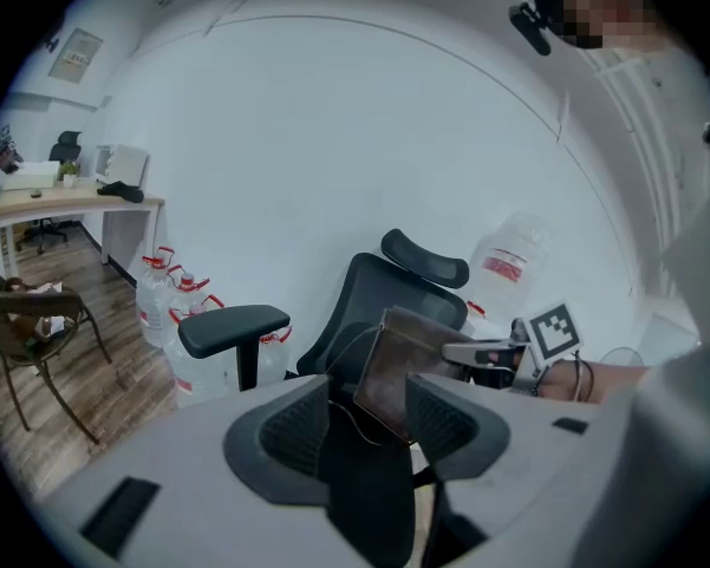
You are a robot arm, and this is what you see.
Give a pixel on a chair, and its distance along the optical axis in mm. <369, 295>, 703 millimetres
